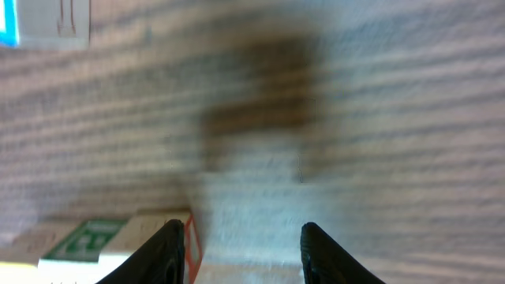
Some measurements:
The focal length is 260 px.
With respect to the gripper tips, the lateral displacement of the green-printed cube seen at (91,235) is 0.076 m to the left.
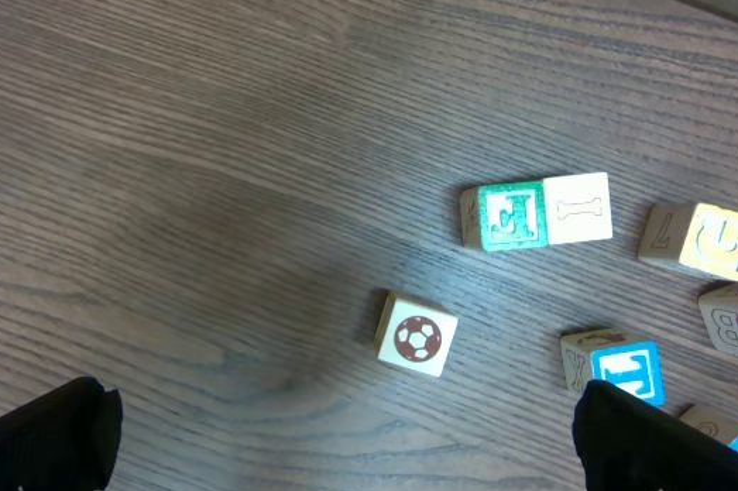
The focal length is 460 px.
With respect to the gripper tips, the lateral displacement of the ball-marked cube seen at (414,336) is 0.039 m to the right.
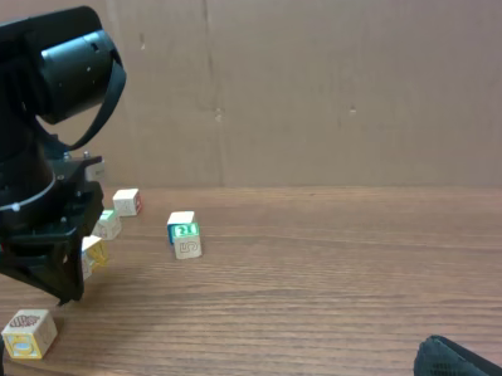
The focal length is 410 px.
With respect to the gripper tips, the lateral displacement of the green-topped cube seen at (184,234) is 0.045 m to the left.
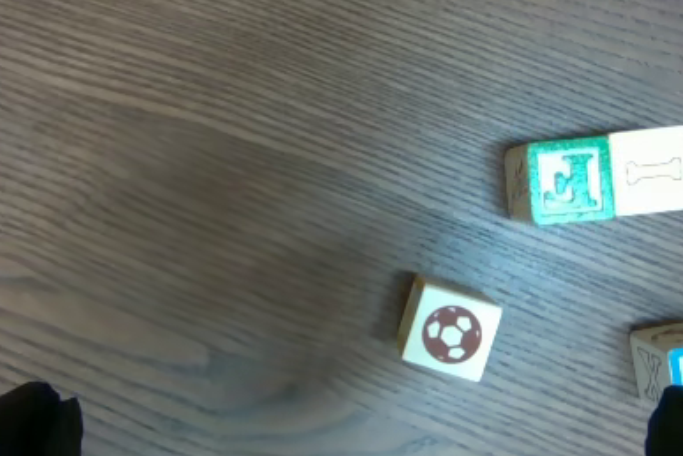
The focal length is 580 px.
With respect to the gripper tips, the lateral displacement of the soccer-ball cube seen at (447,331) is 0.039 m to the right.
